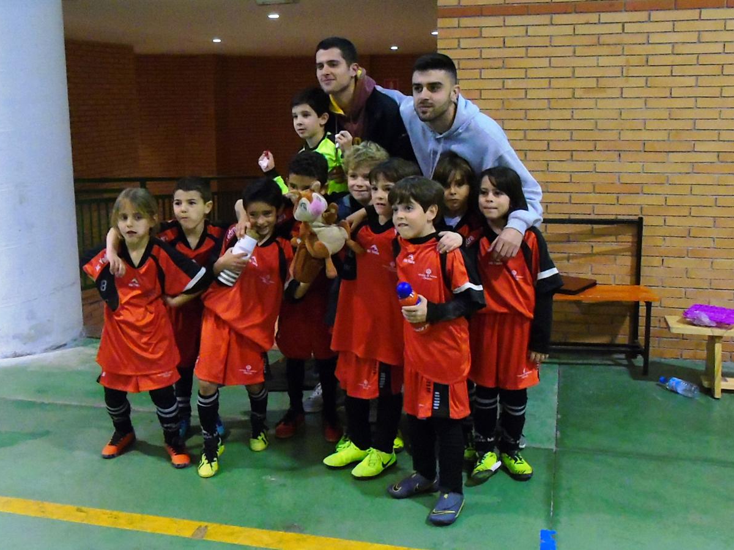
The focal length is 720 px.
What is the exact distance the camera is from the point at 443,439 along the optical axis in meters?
3.38

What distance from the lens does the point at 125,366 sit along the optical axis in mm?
3874

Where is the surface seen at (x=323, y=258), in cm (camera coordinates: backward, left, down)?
(-363, 22, -8)

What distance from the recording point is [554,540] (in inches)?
127

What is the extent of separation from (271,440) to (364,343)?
1064 mm

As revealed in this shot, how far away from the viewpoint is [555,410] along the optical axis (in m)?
4.82

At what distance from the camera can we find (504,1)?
573 cm

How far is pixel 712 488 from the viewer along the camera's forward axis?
146 inches

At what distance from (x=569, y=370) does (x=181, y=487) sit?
3218mm

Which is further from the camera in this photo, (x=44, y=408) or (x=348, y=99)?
(x=44, y=408)

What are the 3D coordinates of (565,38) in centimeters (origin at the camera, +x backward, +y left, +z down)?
(-567, -158, -188)

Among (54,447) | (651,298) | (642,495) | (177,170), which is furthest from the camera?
(177,170)

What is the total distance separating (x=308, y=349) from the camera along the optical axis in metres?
4.27

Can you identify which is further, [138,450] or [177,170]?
[177,170]

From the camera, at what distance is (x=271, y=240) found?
3.96 meters

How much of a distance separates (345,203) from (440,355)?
104cm

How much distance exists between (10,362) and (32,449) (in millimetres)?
1871

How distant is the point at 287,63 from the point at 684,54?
13643mm

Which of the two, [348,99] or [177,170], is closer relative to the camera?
[348,99]

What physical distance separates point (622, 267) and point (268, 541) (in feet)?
12.8

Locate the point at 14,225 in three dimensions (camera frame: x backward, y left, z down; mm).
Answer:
(-5788, 2801, -392)

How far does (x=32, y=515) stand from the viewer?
3.51 meters

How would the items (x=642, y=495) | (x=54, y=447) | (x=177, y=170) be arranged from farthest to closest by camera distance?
(x=177, y=170) → (x=54, y=447) → (x=642, y=495)
